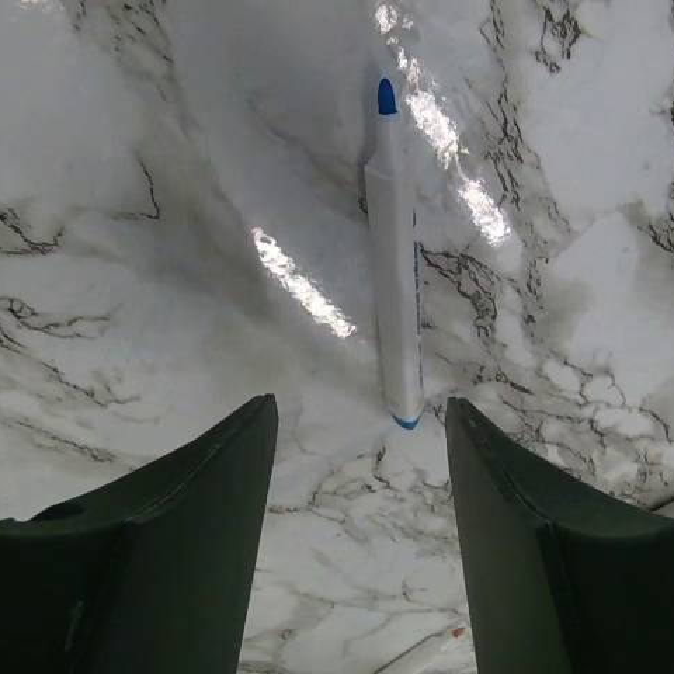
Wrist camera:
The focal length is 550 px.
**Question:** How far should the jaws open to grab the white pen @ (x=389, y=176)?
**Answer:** 0.5 inches

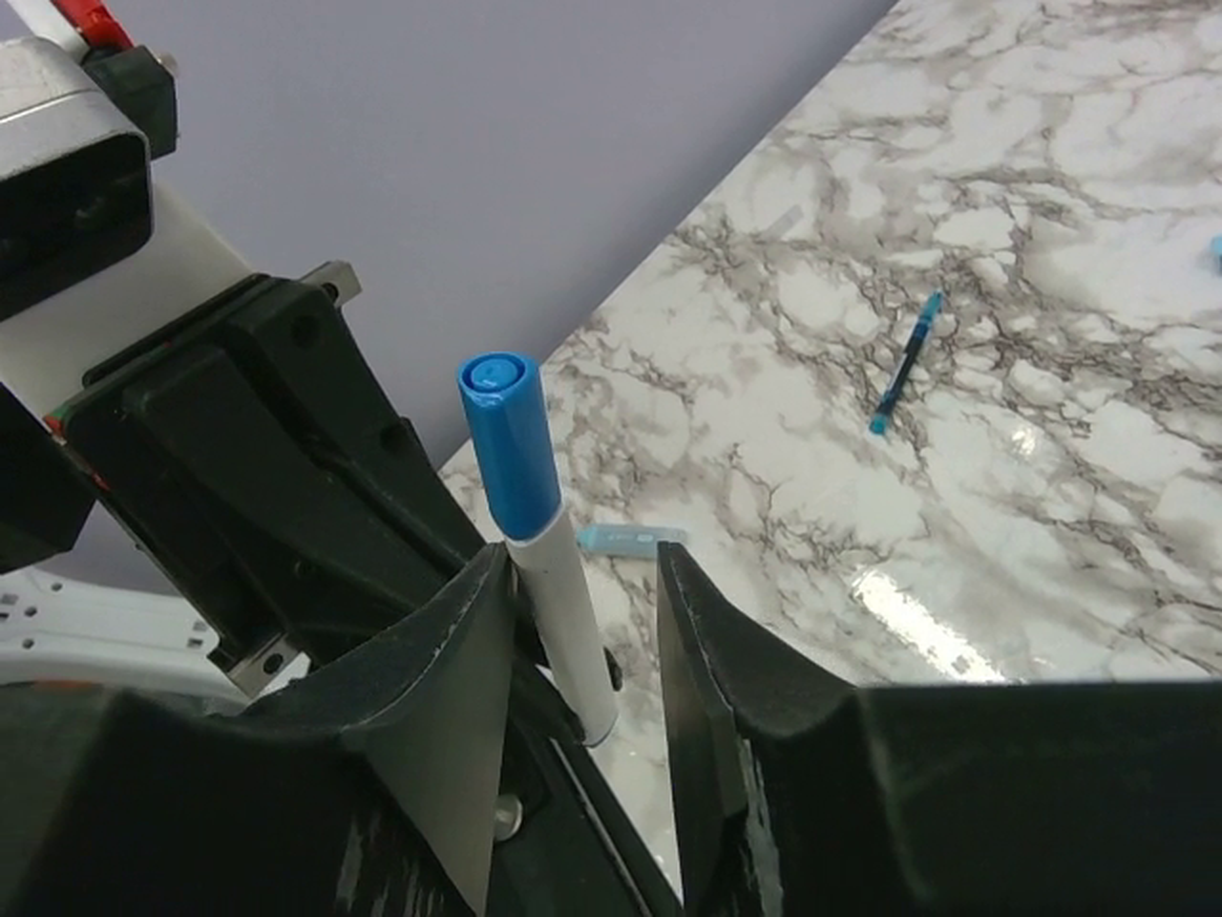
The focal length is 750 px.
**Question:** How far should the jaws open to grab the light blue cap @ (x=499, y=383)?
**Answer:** 0.5 inches

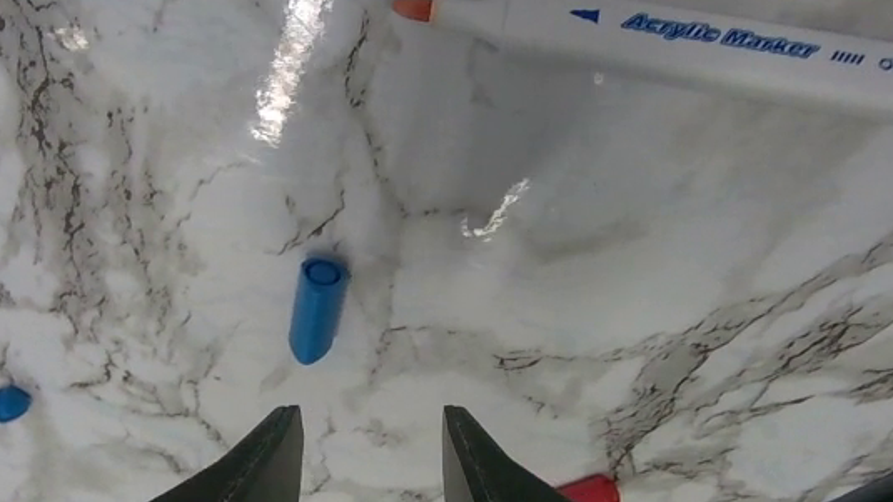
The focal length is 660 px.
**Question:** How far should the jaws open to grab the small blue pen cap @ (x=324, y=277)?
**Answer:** 0.5 inches

